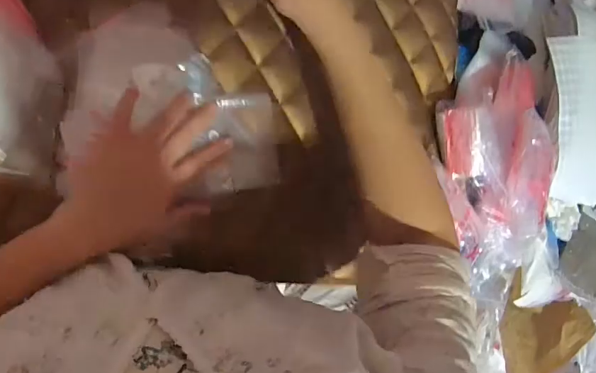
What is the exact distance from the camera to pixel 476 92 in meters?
0.48

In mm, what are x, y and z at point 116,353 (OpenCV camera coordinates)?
(-96, 94, 213)

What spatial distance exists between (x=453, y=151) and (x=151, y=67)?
0.33m

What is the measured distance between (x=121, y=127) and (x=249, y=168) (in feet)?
0.39

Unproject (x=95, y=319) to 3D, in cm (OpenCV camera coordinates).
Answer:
(-11.7, 8.0, 23.0)

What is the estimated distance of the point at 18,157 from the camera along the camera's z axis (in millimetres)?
308

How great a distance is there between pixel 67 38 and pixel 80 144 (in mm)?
94

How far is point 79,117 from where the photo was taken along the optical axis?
321 mm

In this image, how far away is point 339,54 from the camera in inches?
12.93

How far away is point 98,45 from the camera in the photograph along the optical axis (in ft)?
1.07

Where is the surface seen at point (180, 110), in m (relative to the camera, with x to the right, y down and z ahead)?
(-0.098, -0.065, 0.355)

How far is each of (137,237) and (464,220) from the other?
341 mm

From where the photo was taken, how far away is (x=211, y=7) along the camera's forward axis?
37.1cm

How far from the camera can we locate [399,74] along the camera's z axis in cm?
46.2

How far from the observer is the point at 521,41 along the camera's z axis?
49.1cm

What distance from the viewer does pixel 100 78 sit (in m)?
0.32
